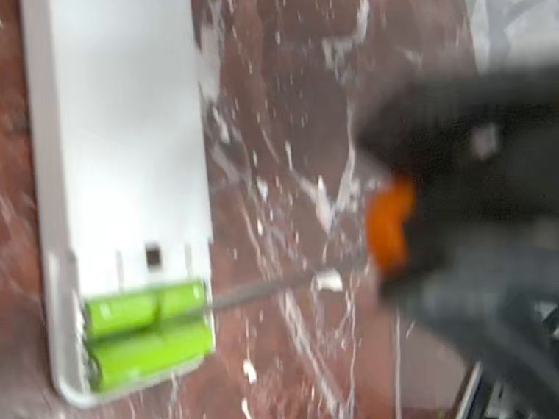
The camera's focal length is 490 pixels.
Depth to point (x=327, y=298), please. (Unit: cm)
24.2 centimetres

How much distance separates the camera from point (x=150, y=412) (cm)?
13.8 centimetres

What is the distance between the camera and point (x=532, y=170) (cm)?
7.2 centimetres

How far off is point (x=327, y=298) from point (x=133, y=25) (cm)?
15.2 centimetres

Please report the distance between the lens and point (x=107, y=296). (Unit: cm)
11.2 centimetres

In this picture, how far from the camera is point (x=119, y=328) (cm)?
11.6 centimetres

